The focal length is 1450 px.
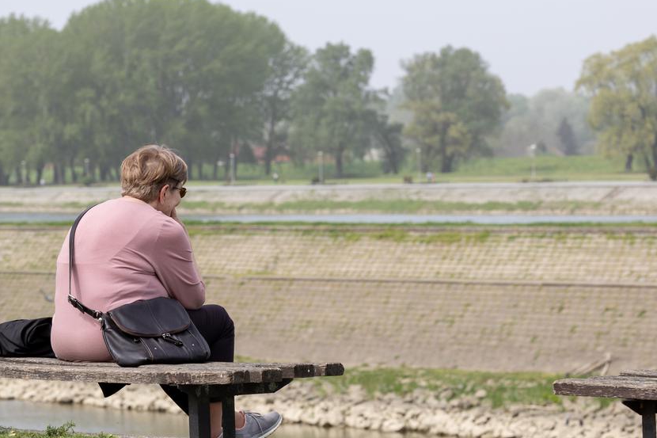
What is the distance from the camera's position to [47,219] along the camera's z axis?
7119cm

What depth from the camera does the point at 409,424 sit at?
28399 mm

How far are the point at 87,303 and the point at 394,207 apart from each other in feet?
208

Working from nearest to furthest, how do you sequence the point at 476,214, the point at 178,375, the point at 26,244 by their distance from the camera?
the point at 178,375 < the point at 26,244 < the point at 476,214

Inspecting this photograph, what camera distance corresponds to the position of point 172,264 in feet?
26.8

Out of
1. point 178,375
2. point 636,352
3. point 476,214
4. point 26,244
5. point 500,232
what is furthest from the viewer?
point 476,214

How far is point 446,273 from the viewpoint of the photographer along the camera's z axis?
117ft

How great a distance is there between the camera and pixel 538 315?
105 ft

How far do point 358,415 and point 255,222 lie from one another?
55.8 ft

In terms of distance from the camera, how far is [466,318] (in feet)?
107

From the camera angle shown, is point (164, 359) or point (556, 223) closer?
point (164, 359)

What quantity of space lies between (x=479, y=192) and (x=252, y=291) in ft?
116

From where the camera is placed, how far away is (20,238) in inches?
1842

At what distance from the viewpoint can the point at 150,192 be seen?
826cm

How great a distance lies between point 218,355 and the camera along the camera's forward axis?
8.46 meters

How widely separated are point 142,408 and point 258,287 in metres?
7.14

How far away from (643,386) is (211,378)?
219 centimetres

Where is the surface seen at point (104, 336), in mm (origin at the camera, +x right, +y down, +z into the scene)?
(-1254, 657, 8075)

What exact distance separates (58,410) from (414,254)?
1062 centimetres

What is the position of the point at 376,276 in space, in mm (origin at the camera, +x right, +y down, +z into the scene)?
(1212, 1445, 36734)

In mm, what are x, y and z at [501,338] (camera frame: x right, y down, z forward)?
(3764, 2604, 31644)

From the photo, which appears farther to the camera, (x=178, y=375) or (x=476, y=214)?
(x=476, y=214)
